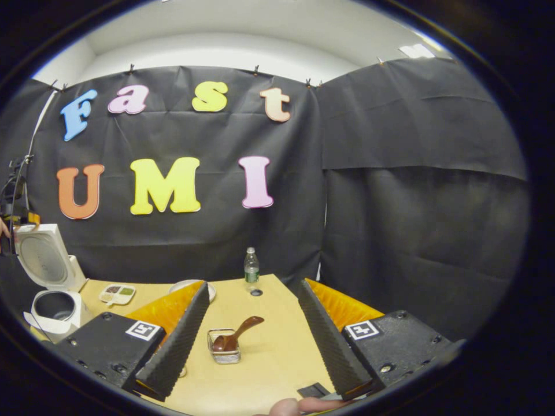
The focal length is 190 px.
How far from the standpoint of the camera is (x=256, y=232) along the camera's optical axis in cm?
97.4

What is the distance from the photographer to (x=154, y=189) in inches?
29.15

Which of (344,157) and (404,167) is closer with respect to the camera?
(404,167)

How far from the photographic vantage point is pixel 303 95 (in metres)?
1.136

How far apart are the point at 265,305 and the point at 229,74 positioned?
1.455 m

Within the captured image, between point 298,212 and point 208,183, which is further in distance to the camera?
point 298,212

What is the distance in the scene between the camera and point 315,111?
45.56 inches

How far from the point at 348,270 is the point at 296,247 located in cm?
35.9

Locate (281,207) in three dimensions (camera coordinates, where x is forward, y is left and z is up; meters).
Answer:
(1.051, -0.022, 0.005)

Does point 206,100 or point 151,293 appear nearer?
point 151,293

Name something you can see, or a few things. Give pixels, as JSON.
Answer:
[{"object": "rice cooker", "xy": [54, 306]}, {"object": "tabletop", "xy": [262, 358]}, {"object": "chopstick holder", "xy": [223, 353]}]

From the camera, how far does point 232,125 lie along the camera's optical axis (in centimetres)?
91.9

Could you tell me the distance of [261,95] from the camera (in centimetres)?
99.6

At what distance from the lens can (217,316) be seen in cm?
51.8

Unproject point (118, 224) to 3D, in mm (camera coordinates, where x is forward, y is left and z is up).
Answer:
(641, 744, -86)

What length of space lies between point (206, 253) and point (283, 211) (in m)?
0.496

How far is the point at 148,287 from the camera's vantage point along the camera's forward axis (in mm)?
613

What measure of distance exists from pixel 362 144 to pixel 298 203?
1.795 feet
